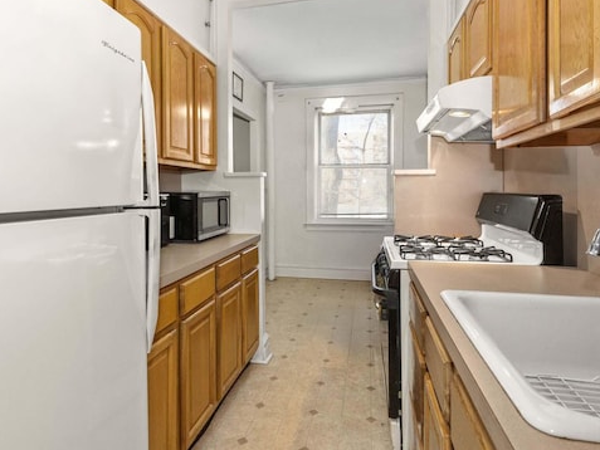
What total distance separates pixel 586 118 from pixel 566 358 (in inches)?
24.2

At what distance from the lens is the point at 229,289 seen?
2.21m

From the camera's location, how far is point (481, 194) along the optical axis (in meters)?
2.53

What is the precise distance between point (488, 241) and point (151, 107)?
74.5 inches

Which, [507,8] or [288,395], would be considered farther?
[288,395]

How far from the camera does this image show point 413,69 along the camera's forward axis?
4600 millimetres

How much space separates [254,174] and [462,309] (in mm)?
2024

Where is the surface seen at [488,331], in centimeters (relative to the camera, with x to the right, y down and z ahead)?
(52, 29, 116)

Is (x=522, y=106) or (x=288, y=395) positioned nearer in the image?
(x=522, y=106)

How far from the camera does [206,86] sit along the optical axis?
8.68 ft

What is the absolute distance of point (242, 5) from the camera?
286cm

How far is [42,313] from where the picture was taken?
79 cm

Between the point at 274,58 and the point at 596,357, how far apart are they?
152 inches

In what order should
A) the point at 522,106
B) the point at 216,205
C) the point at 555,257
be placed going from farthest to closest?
1. the point at 216,205
2. the point at 555,257
3. the point at 522,106

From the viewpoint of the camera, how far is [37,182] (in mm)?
775

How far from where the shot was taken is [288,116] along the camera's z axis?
5175mm

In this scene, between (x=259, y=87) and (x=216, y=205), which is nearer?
(x=216, y=205)

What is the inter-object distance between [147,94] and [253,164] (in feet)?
12.6

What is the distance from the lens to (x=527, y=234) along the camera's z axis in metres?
1.77

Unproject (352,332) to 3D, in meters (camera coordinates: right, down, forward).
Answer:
(0.43, 0.88, 3.39)

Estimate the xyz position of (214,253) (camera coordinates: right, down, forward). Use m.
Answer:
(-0.43, 0.14, 2.00)

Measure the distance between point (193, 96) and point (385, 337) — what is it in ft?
7.48

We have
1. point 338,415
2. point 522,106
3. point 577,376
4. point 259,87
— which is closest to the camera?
point 577,376
